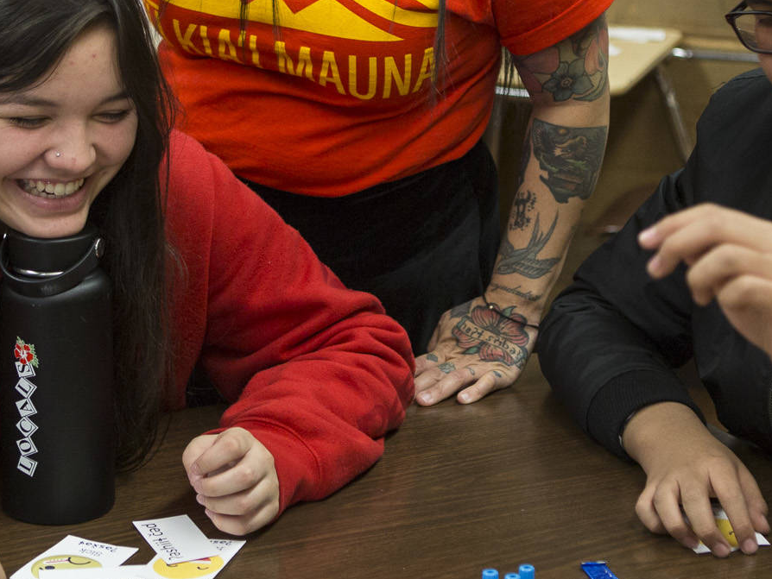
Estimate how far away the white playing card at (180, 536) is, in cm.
110.7
